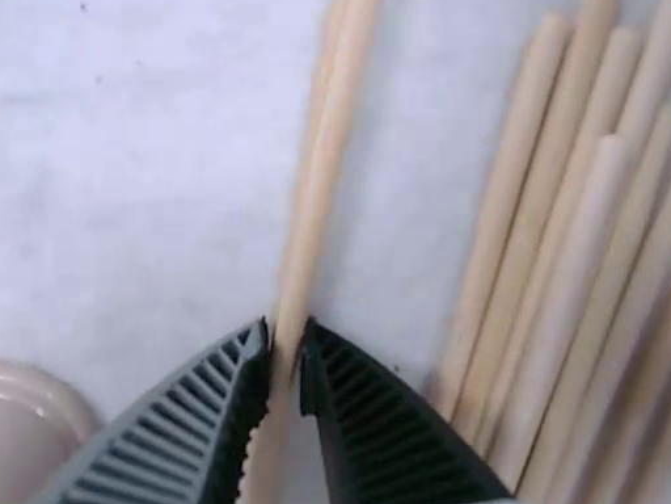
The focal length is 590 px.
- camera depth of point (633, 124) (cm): 11
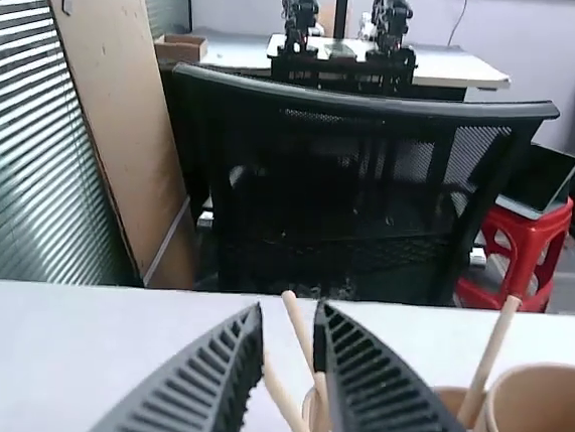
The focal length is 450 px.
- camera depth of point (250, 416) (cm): 37
